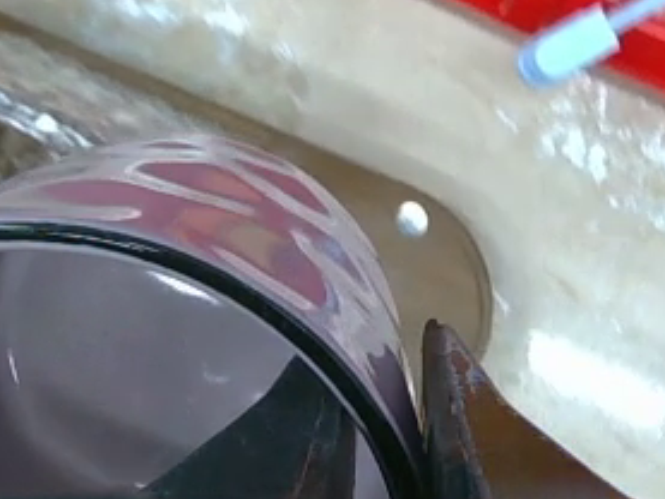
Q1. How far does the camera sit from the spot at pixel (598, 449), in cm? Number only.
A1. 38.5

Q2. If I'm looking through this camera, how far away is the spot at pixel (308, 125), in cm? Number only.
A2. 37.6

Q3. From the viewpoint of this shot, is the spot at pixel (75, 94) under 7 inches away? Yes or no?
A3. No

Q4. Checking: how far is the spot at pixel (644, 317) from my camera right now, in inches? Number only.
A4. 14.6

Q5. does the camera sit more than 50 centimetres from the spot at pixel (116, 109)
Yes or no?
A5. No

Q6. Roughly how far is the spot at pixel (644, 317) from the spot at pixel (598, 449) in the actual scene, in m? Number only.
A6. 0.059

